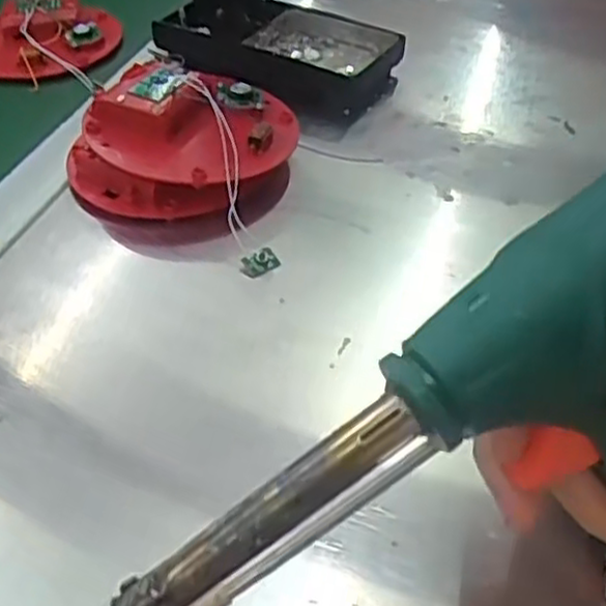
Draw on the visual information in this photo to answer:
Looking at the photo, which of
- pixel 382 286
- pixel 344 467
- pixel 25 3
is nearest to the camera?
pixel 344 467

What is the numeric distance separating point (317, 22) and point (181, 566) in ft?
1.54

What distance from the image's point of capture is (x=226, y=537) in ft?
0.59

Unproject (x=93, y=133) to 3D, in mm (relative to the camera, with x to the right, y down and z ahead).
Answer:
(-120, -97, 430)

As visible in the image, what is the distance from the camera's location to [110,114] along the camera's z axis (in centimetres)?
42.7

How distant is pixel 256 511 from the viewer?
0.593 feet

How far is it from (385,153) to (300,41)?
110 millimetres

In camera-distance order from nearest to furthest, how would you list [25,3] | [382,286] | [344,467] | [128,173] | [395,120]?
[344,467] → [128,173] → [382,286] → [395,120] → [25,3]

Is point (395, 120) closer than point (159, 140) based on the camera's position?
No

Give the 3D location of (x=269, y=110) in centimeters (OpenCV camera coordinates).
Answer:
(-2.0, -11.7, 46.3)

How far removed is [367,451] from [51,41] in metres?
0.51

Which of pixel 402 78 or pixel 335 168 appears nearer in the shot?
pixel 335 168

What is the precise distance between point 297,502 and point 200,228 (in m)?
0.26

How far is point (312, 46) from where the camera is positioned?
55.1 cm

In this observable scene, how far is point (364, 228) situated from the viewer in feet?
1.44

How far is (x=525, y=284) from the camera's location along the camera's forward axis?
184 mm

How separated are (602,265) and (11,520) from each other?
22.1 cm

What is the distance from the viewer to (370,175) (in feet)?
1.40

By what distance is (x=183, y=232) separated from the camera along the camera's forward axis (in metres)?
0.42

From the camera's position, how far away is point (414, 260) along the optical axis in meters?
0.43

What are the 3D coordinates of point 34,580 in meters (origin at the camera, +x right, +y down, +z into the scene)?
(-0.093, 0.096, 0.266)

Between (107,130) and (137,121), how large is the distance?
1.9 cm

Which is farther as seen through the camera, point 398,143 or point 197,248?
point 398,143
